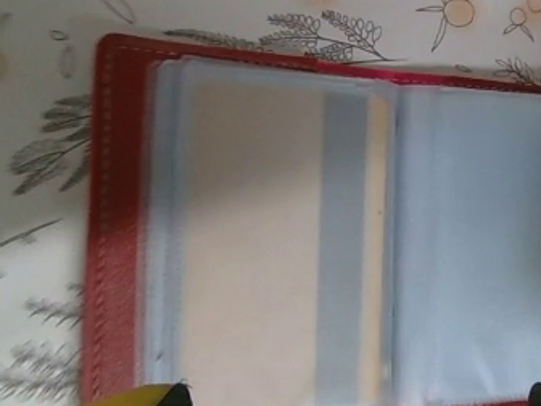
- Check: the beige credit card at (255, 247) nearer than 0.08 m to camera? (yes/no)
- no
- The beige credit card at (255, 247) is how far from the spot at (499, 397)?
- 0.091 m
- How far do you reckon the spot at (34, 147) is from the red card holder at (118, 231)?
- 0.029 m
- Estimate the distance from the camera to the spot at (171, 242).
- 0.165 m
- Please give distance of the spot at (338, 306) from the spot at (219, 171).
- 0.049 m
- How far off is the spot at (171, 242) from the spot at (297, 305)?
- 0.037 m
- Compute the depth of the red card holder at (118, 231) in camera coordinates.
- 0.161 m
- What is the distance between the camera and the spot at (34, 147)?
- 0.161 m
